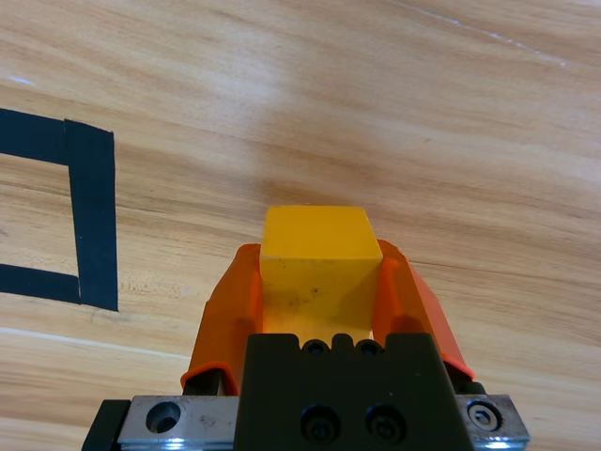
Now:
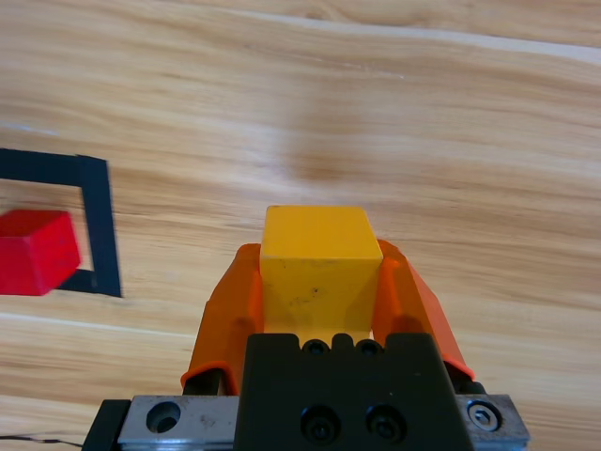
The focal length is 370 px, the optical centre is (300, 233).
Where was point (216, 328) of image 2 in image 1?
on the gripper
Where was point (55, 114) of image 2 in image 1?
[32, 53]
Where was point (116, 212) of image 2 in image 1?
[119, 205]
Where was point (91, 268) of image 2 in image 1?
[77, 273]
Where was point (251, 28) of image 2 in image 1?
out of view
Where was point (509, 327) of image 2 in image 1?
[582, 370]
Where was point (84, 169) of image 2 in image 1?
[75, 142]
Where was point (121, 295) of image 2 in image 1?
[116, 308]
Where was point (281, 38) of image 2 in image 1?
out of view
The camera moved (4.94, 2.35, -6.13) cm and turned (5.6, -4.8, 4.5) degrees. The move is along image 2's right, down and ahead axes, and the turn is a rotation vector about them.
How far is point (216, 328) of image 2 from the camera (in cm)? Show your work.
In image 1: it moves with the camera, so can't triangulate
Depth by eye ≈ 9.9 cm
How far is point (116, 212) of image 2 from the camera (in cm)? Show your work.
In image 1: (119, 205)
Lens distortion: small
Without the rotation = (119, 205) rotated by (-5.6, 4.8, -4.5) degrees = (156, 254)
Disparity in y = 254 - 212 = 42 px
Pixels from centre = 254 - 233 = 21 px
Depth = (focal length · move down - pixels from centre · move ahead) / disparity = (370 · 2.35 - 21 · (-6.13)) / 42 = (869.5 - (-128.73)) / 42 = 998.23 / 42 = 23.8 cm
